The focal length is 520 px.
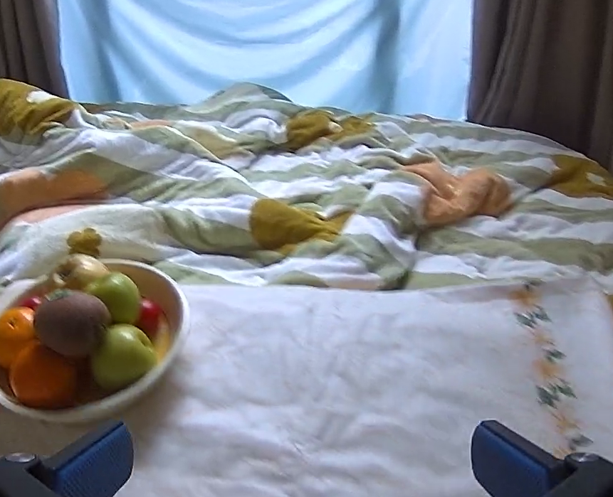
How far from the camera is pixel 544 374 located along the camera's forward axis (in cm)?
42.2

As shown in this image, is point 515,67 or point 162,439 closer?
point 162,439

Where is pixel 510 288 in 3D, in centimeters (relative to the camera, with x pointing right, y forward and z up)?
(21.0, 51.8, -3.8)

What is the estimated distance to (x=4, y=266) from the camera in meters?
0.839

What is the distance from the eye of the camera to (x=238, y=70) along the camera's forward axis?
1607mm

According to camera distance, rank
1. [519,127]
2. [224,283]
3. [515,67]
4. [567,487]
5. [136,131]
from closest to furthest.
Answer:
[567,487], [224,283], [136,131], [515,67], [519,127]

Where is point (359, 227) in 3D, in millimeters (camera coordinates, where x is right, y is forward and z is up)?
(84, 842, 33)

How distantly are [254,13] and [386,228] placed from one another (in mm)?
989

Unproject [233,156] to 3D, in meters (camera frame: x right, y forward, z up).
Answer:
(-0.162, 1.177, 0.208)

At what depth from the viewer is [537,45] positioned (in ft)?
4.249

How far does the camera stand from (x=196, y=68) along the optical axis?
63.60 inches

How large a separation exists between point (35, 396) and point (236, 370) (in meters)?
0.168

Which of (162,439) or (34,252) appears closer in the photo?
(162,439)

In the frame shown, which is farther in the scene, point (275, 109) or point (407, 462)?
point (275, 109)

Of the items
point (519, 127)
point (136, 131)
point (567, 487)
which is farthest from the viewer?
point (519, 127)

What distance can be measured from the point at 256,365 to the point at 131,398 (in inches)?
4.46

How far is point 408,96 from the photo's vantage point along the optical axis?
1617 millimetres

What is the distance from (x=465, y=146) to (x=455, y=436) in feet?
3.255

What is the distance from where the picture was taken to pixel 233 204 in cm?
92.7

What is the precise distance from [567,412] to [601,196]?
830mm

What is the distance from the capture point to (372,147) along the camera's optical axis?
1194mm

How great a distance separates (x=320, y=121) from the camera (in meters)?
1.302

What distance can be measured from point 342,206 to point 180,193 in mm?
317
